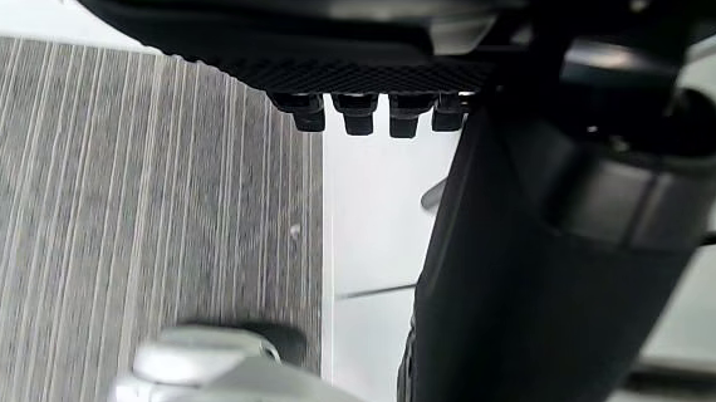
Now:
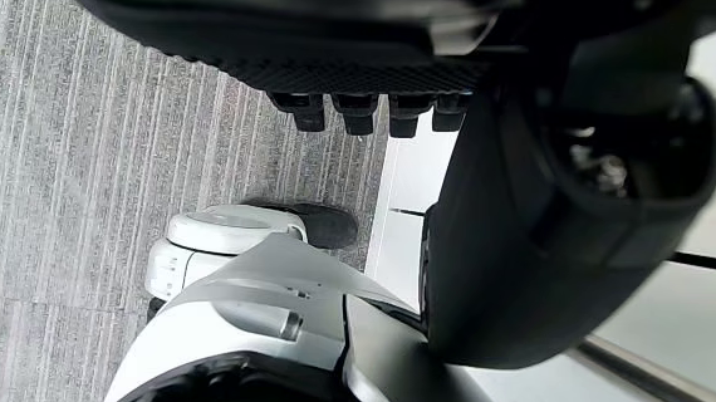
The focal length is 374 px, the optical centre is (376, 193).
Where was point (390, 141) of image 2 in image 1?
[324, 232]
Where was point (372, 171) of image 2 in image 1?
[312, 264]
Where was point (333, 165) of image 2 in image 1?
[271, 265]
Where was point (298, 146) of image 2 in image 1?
[231, 253]
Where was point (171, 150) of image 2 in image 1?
[88, 283]
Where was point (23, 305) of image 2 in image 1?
out of view
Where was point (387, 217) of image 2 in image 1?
[335, 310]
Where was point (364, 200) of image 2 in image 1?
[309, 294]
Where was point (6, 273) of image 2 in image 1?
out of view
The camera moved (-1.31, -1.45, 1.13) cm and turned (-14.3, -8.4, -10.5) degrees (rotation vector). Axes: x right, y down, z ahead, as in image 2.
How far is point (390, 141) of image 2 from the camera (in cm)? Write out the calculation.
In image 1: (324, 232)
Lens distortion: small
With the camera's turn undone = (324, 232) rotated by (14.3, 8.4, 10.5) degrees = (381, 133)
Parallax in x = 381 − 390 = -9 px, too small to triangulate
Depth by eye ≈ 61.7 cm
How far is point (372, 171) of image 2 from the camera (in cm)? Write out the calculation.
In image 1: (312, 264)
Lens distortion: small
With the camera's turn undone = (312, 264) rotated by (14.3, 8.4, 10.5) degrees = (365, 162)
Parallax in y = 162 − 171 = -9 px, too small to triangulate
Depth by eye ≈ 63.2 cm
